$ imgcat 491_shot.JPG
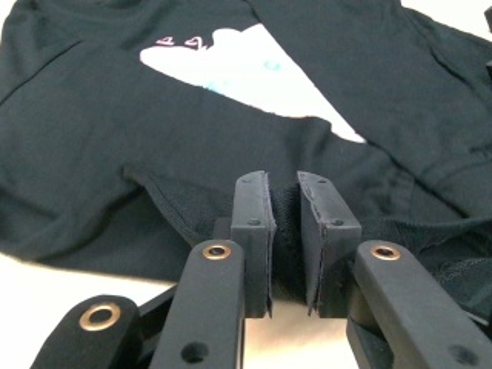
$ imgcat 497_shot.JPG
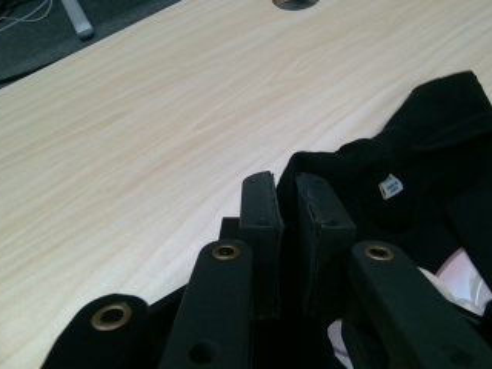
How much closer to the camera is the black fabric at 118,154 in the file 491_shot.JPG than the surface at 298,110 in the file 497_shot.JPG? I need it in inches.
2.7 in
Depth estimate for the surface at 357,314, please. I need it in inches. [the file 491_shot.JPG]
about 2.8 in
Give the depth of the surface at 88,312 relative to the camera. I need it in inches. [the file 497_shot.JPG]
about 2.4 in
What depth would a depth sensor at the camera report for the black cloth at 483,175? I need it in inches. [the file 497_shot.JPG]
about 8.0 in
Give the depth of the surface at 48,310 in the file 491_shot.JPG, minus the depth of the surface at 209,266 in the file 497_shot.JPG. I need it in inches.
3.1 in
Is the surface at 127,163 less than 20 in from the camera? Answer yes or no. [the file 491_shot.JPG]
yes
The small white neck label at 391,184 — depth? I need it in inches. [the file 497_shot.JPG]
about 7.9 in
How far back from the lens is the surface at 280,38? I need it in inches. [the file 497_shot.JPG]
about 12.2 in
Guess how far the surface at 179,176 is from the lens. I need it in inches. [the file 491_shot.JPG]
about 7.3 in
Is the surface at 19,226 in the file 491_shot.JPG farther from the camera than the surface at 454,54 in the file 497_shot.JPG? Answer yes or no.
no
